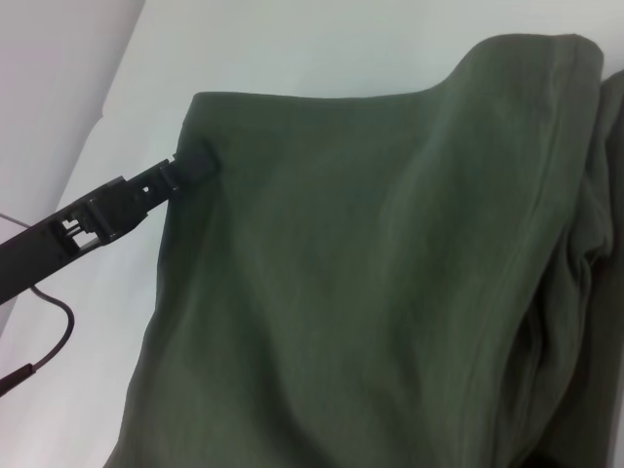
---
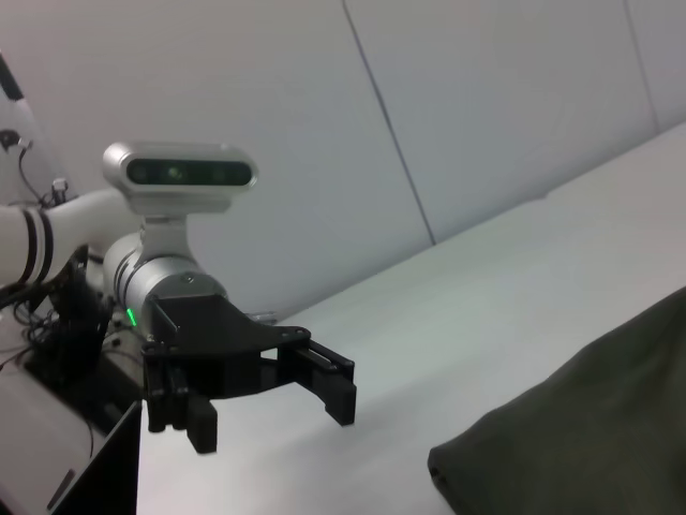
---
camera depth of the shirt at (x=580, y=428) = 43.2 centimeters
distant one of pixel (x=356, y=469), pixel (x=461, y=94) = pixel (x=461, y=94)
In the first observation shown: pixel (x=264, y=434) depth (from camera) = 28.5 centimeters
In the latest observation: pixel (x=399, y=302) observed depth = 77.5 centimeters
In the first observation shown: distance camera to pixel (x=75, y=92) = 76.4 centimeters
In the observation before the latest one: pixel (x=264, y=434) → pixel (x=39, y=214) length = 56.7 centimeters
